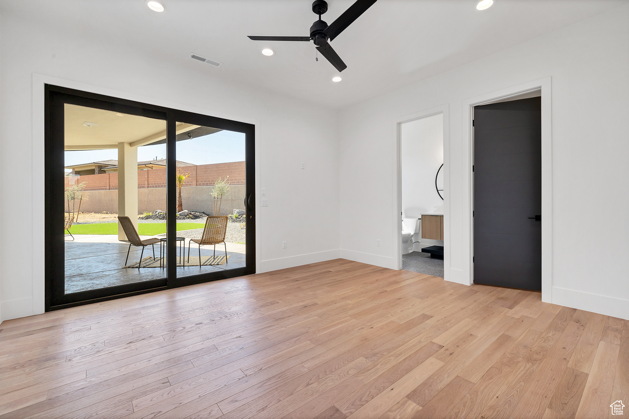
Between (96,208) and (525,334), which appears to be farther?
(96,208)

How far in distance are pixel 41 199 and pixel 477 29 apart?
4707 millimetres

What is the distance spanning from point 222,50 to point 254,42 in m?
0.46

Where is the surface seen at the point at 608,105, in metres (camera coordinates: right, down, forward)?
(2.80, -0.99, 2.60)

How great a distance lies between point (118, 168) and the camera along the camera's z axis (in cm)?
322

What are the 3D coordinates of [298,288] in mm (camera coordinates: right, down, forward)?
(-200, 1007, 3502)

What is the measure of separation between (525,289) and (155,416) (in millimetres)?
3878

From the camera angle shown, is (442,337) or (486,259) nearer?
(442,337)

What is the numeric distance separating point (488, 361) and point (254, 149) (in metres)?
3.73

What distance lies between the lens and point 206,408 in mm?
1419

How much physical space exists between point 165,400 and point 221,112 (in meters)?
3.45

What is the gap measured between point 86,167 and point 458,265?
4.67 metres

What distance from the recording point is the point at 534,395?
5.00ft

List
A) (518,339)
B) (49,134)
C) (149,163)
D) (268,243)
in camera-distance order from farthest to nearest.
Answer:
(268,243), (149,163), (49,134), (518,339)

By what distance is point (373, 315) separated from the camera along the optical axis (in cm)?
263

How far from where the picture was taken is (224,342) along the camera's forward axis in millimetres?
2113

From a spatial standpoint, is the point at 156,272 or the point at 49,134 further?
the point at 156,272

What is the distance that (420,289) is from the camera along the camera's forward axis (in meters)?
3.39

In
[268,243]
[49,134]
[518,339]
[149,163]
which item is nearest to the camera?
[518,339]

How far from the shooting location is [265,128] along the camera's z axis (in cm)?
435

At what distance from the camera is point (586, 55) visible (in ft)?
8.89

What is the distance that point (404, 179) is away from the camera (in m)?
6.30

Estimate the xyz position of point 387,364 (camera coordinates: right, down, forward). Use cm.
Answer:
(48, 103, 182)
